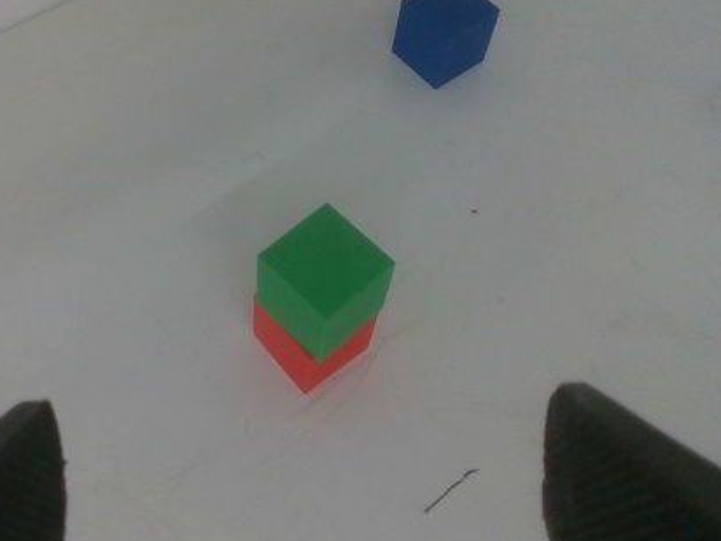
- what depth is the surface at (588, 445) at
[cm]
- about 10.6 cm
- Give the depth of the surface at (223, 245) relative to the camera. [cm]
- about 52.8 cm
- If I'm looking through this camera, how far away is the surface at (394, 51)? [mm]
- about 632 mm
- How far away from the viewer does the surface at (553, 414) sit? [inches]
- about 4.6 in
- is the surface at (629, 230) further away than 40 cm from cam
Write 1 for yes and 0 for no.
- 1
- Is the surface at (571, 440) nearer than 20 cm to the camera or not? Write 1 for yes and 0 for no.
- 1
